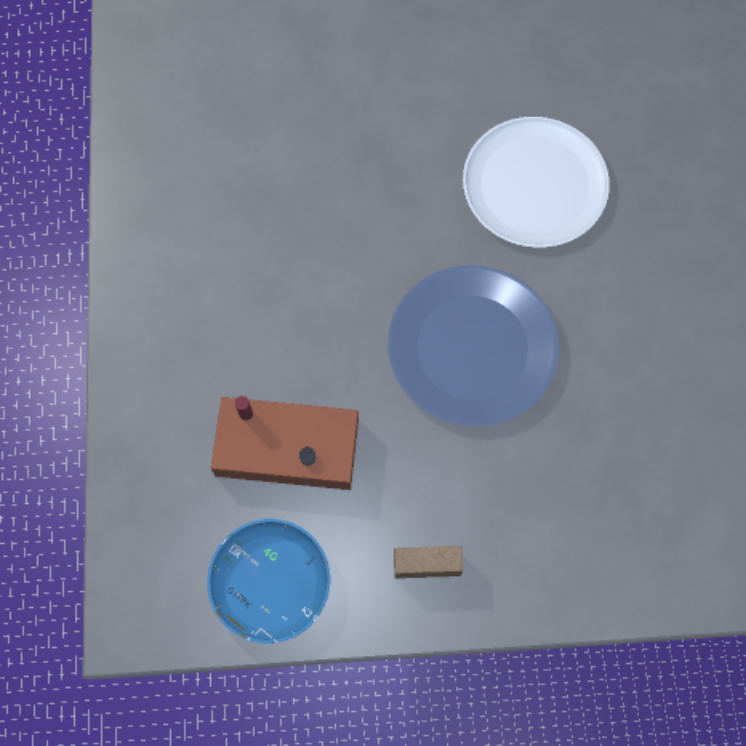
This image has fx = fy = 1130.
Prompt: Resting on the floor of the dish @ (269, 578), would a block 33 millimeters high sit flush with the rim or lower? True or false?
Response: false

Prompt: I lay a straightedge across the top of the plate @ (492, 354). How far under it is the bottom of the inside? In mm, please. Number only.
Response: 9

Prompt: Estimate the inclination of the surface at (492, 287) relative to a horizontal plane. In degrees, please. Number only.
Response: 19

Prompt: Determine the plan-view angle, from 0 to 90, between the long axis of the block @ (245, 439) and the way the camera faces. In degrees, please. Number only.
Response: 84

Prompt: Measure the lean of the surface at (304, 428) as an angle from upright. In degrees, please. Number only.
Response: 90

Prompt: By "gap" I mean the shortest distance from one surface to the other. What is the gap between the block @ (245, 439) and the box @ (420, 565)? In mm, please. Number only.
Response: 68

